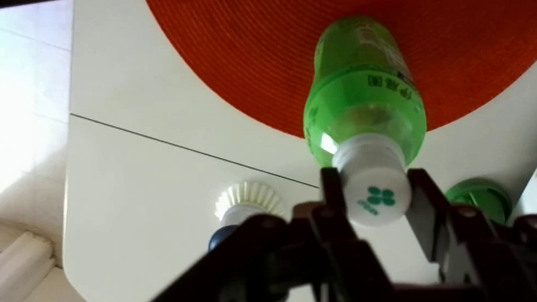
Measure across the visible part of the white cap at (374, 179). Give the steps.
Actual span ≈ 4.1 cm
Endpoints: (360, 135), (388, 223)
Apparent span = sqrt((388 - 360)^2 + (223 - 135)^2) = 92 px
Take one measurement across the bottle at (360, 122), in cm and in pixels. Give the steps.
Actual span ≈ 6.3 cm
Endpoints: (308, 145), (420, 97)
Apparent span = sqrt((420 - 308)^2 + (145 - 97)^2) = 122 px
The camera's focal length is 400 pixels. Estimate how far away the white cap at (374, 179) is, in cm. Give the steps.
Depth = focal length * actual span / apparent span = 400 * 4.1 / 92 = 17.8 cm
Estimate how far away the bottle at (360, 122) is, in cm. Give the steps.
Depth = focal length * actual span / apparent span = 400 * 6.3 / 122 = 20.7 cm
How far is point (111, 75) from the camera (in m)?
0.375
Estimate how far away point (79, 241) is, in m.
0.468
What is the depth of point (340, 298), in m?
0.087
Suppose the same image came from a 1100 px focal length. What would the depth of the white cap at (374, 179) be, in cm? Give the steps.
Depth = focal length * actual span / apparent span = 1100 * 4.1 / 92 = 49.0 cm
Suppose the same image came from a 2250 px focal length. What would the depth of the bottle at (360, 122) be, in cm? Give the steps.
Depth = focal length * actual span / apparent span = 2250 * 6.3 / 122 = 116.2 cm
